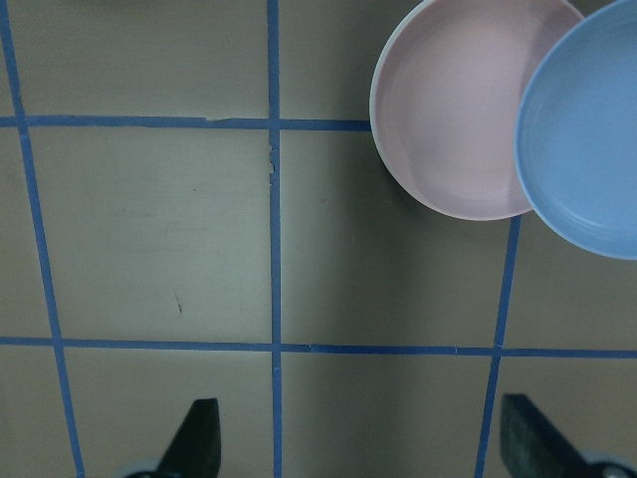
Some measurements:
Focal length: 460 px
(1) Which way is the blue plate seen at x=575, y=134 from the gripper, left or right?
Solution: Right.
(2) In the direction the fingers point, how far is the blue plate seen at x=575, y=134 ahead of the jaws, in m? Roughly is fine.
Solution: Roughly 0.24 m.
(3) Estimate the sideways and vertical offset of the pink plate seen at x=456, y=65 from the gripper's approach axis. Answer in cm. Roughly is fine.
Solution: 11 cm right / 18 cm up.
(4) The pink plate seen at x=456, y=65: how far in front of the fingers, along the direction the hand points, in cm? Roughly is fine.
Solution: Roughly 28 cm.
